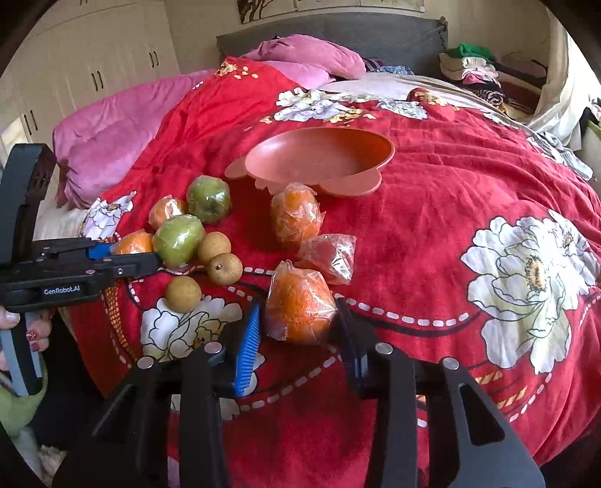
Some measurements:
### How far is the point at (x=450, y=125) from where the picture was taken?
260 millimeters

### Give me the difference in range between the point at (x=404, y=119) and the point at (x=163, y=202), the first being farther.
96 millimeters

### Which one is closer up, the pink-orange bowl at (x=319, y=158) or the rumpled red floral quilt at (x=451, y=180)?
The rumpled red floral quilt

### Determine whether the point at (x=328, y=181) or the point at (x=380, y=306) is closer to the camera.
The point at (x=380, y=306)

### How far is the point at (x=434, y=336) from me, looking through this camera?
98 millimeters

### At what distance from the camera does the point at (x=295, y=407) appear?
94 millimeters

